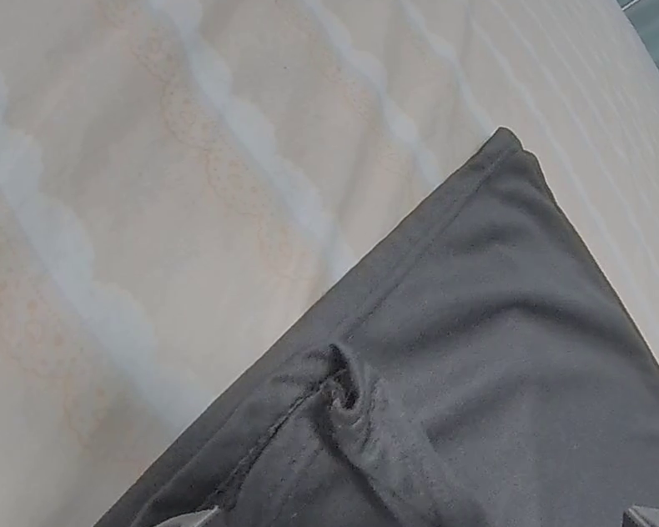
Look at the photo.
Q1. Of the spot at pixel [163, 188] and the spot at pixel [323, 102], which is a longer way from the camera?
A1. the spot at pixel [323, 102]

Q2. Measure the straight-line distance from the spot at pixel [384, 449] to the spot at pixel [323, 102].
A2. 14 centimetres

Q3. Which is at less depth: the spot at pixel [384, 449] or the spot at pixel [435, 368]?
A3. the spot at pixel [384, 449]

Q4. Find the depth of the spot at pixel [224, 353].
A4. 13 centimetres

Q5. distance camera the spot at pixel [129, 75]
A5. 14 centimetres

